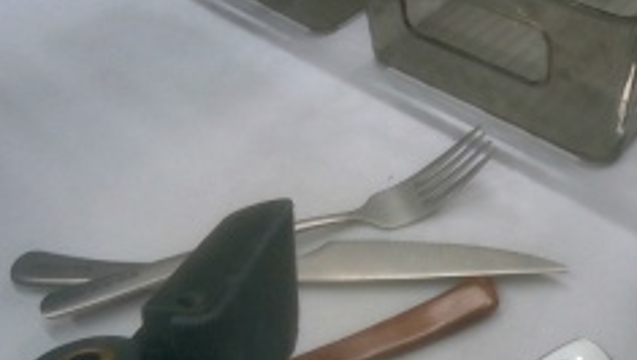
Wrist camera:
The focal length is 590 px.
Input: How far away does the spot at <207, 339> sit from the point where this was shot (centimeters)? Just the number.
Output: 6.8
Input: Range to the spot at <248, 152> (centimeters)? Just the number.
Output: 30.5
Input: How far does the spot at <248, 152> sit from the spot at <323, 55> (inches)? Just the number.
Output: 3.4
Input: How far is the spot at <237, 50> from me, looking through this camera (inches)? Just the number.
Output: 14.7
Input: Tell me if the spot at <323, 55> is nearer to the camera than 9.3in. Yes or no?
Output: no
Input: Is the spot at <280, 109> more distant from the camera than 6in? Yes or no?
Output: yes
